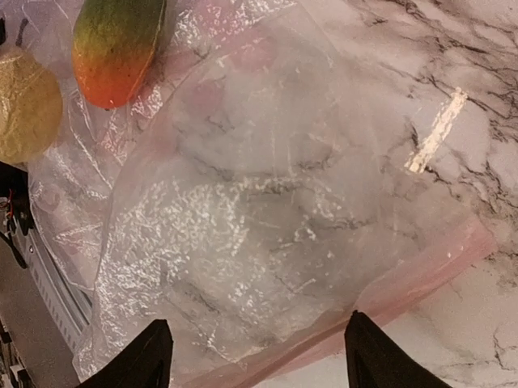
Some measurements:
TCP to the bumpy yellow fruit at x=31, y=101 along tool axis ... 0.097 m
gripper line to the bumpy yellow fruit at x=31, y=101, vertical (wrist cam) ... Up: 0.080 m
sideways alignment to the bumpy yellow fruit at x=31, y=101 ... Left: 0.157 m
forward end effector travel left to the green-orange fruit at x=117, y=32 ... 0.110 m
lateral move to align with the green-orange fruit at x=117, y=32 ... Left: 0.087 m
